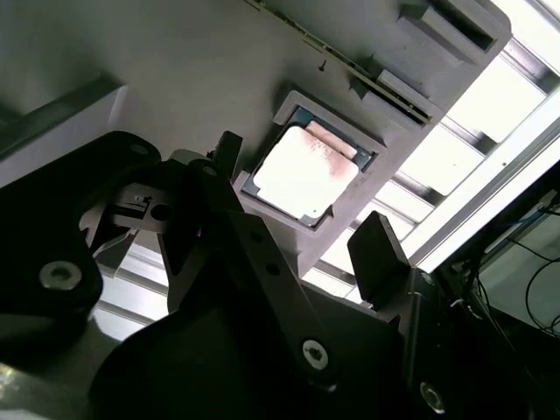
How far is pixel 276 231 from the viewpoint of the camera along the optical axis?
0.21 metres

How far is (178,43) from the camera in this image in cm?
15.7

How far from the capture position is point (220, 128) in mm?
179

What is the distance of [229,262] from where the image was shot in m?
0.09

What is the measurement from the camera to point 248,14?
0.15m

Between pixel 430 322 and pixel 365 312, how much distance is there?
18 millimetres

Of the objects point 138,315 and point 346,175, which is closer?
point 346,175

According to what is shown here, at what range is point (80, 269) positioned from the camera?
0.06 meters

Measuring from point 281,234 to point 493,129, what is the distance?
0.13 meters

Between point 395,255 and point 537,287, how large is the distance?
1.43 metres

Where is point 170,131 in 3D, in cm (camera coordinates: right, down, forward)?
(-5.6, -3.9, 17.9)

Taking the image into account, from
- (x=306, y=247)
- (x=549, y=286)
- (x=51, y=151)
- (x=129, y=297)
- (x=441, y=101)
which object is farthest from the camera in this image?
(x=549, y=286)

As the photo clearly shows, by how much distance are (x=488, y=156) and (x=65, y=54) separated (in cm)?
22.4

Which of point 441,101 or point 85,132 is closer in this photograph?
point 85,132

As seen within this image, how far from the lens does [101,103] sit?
0.499ft

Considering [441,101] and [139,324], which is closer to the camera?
[441,101]

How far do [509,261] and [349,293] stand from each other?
1160 mm

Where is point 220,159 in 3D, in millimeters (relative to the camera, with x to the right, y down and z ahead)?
(-22, -18, 131)

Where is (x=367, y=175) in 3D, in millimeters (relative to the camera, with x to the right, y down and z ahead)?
(48, -18, 191)

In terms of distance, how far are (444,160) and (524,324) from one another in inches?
65.09

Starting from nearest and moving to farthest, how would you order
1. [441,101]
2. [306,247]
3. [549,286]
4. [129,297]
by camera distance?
[441,101] → [306,247] → [129,297] → [549,286]

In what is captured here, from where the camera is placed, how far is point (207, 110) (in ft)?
0.57

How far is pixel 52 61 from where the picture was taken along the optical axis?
16.2 cm
